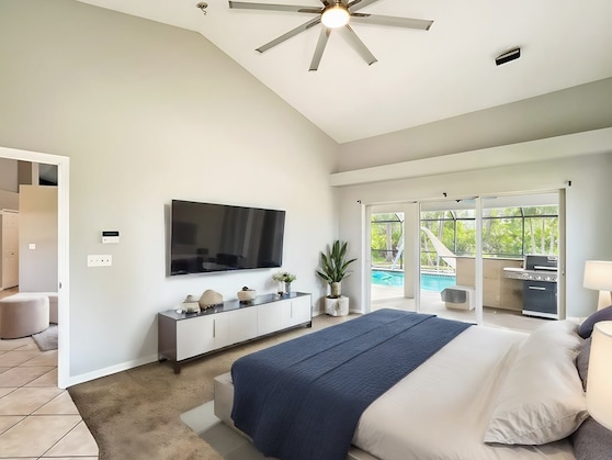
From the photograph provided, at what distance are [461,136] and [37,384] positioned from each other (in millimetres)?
6071

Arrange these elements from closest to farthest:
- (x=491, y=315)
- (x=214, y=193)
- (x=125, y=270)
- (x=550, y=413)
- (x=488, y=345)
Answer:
(x=550, y=413) < (x=488, y=345) < (x=125, y=270) < (x=214, y=193) < (x=491, y=315)

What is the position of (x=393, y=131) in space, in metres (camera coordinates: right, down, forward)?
(1.51, -1.72, 5.62)

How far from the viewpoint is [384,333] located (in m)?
2.86

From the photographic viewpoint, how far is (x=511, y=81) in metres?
4.14

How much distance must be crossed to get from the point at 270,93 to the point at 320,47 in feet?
7.57

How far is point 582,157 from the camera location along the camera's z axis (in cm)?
398

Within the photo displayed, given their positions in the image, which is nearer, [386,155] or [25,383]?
[25,383]

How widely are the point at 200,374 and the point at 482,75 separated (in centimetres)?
491

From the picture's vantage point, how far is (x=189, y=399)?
2.86m

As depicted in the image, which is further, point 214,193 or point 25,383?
point 214,193

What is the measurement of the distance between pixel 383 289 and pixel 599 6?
478 centimetres

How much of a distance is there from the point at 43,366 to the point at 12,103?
2.72m

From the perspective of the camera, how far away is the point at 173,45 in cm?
391

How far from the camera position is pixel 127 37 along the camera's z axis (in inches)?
139

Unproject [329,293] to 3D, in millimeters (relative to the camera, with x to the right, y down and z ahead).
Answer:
(453, 1244, 6207)

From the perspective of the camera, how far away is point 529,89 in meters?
4.22

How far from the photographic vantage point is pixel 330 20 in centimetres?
252

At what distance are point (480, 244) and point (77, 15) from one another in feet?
18.7

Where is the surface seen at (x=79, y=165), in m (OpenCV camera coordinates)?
(-2.30, -0.66, 3.19)

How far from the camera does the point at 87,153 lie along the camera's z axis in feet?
10.6

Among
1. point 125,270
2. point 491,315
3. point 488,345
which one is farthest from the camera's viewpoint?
point 491,315

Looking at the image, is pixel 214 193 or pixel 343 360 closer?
pixel 343 360
